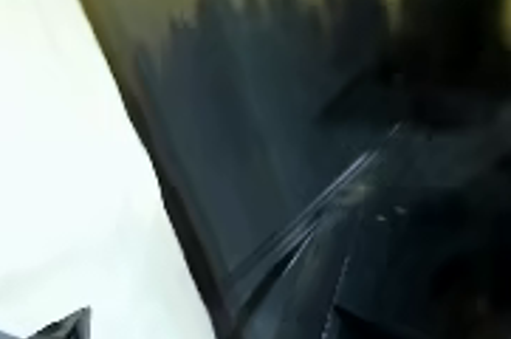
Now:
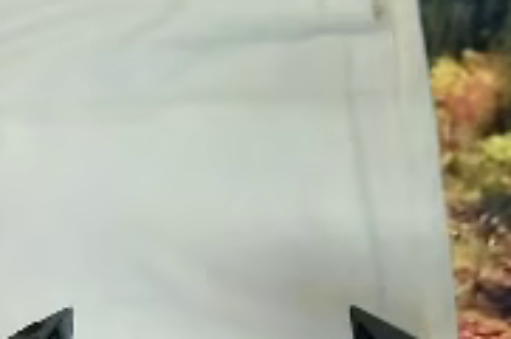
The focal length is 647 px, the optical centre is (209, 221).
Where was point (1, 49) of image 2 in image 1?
out of view
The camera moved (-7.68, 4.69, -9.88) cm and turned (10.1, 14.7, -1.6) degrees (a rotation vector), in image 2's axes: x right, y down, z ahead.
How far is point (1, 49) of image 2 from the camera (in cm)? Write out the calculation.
Same point in image 1: out of view, so can't triangulate
Depth by eye ~ 34.2 cm
